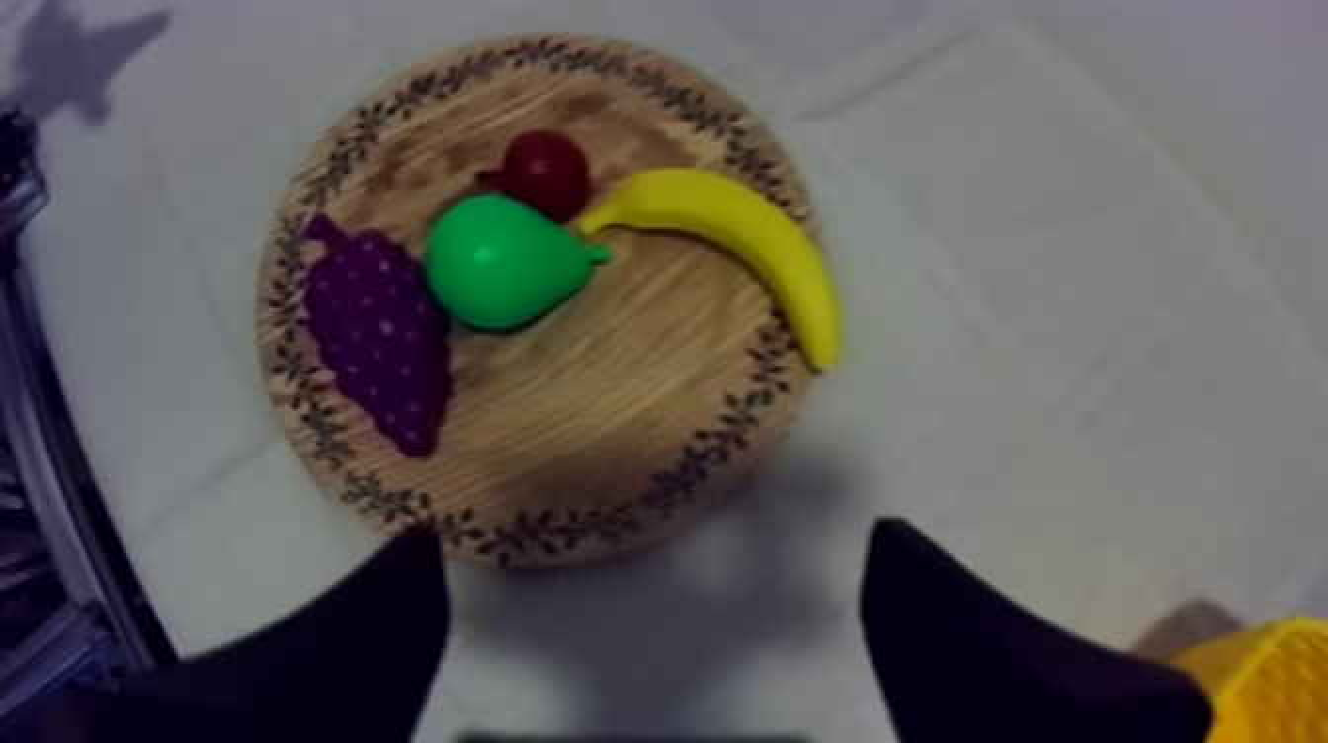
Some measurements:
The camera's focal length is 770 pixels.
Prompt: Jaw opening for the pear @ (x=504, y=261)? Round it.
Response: Approximately 8 cm

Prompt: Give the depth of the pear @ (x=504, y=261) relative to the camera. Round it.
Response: Approximately 35 cm

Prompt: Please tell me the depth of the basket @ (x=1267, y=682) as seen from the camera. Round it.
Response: Approximately 32 cm

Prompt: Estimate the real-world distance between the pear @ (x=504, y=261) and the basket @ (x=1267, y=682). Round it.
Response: Approximately 48 cm

